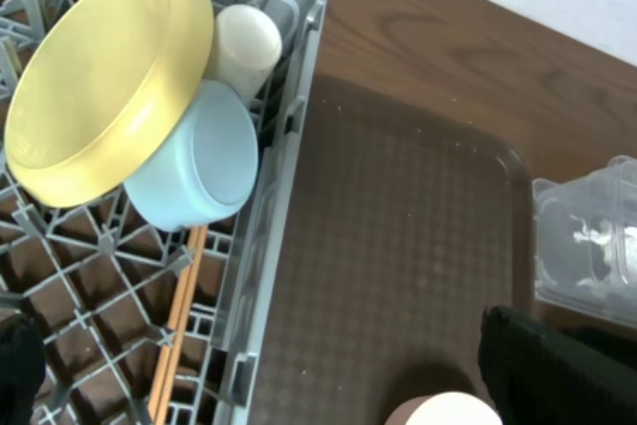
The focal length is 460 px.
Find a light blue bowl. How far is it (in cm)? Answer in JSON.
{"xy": [188, 187], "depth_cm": 30.3}
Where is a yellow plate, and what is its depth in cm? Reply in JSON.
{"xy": [113, 72], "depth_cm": 27.3}
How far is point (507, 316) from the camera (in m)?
0.087
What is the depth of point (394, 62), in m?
0.524
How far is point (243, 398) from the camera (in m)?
0.286
